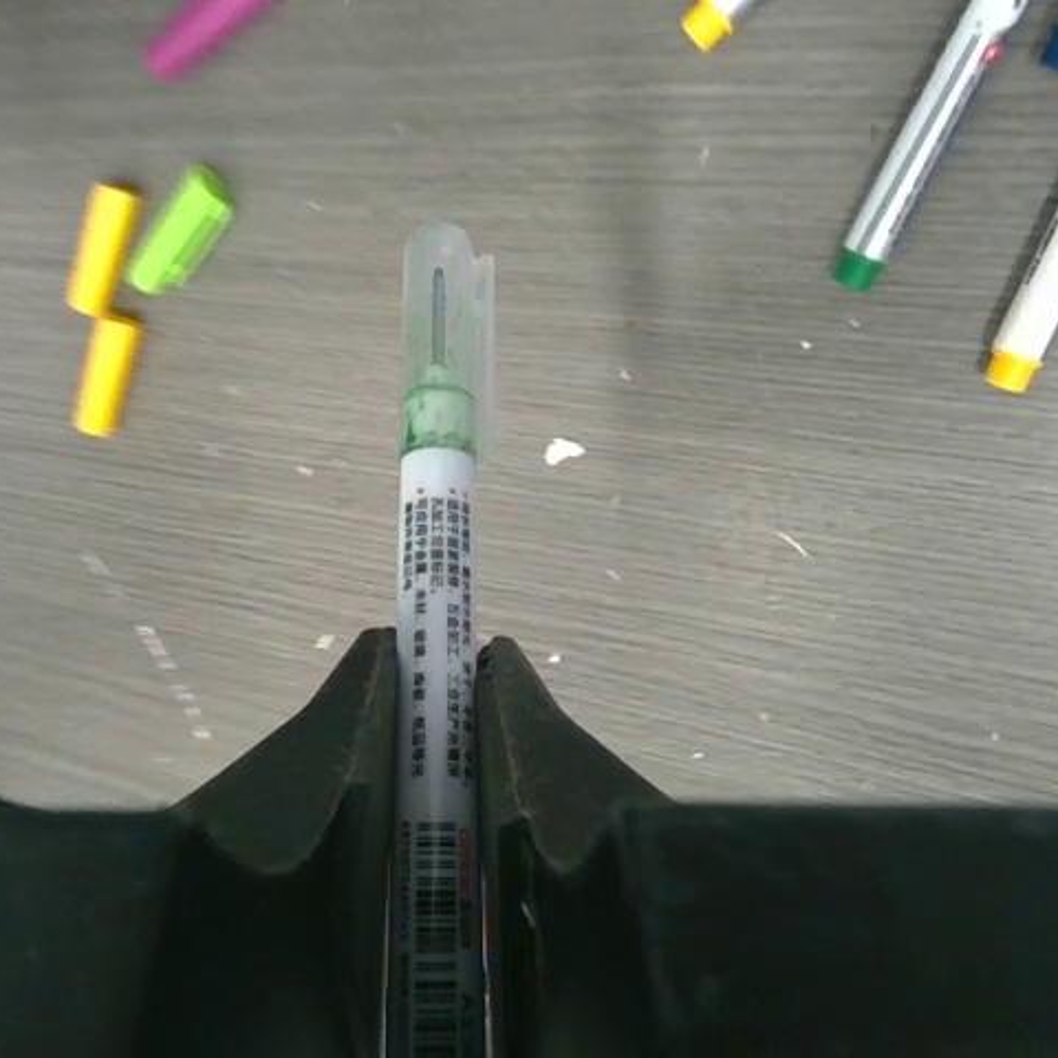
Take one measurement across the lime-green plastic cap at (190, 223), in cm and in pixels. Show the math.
Actual size ≈ 4.1 cm
Endpoints: (146, 292), (219, 179)
Size in pixels = √((219 − 146)² + (292 − 179)²) = 135 px
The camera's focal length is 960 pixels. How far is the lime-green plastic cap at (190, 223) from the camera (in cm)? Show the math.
Depth = focal length × actual size / size in pixels = 960 × 4.1 / 135 = 29.2 cm
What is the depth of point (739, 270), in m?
0.229
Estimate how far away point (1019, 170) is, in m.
0.201
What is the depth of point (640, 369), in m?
0.246
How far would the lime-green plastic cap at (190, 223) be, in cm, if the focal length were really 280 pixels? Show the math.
Depth = focal length × actual size / size in pixels = 280 × 4.1 / 135 = 8.5 cm
